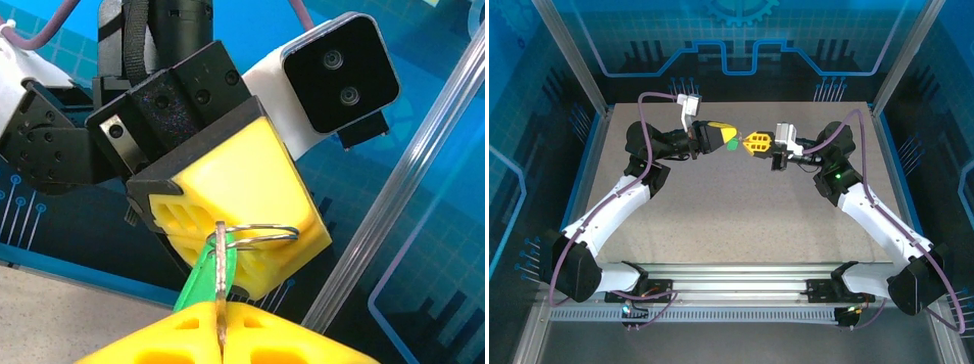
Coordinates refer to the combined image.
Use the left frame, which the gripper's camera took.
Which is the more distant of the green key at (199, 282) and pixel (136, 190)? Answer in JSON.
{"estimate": "pixel (136, 190)"}
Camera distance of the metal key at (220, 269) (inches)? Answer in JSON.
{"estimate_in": 3.1}
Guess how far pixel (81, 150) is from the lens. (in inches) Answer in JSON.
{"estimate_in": 9.4}
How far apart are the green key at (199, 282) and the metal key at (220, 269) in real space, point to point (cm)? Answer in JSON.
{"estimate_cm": 4.0}
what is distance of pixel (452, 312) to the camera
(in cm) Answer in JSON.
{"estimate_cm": 67.1}
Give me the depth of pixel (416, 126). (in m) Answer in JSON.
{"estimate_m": 0.815}
